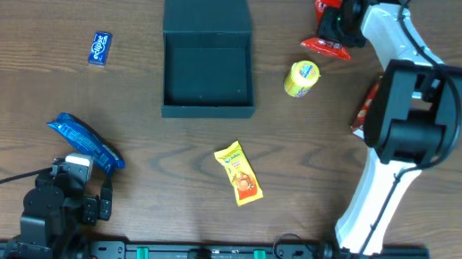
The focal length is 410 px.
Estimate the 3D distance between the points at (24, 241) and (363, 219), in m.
0.503
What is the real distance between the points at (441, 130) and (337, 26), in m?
0.359
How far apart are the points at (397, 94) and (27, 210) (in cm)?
51.8
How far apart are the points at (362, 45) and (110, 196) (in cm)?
60.3
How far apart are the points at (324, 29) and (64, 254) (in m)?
0.677
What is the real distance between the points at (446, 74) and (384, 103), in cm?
8.0
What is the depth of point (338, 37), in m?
0.866
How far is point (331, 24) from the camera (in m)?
0.867
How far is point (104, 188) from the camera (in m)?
0.714
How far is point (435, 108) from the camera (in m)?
0.558
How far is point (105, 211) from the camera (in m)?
0.729
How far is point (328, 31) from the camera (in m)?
0.869
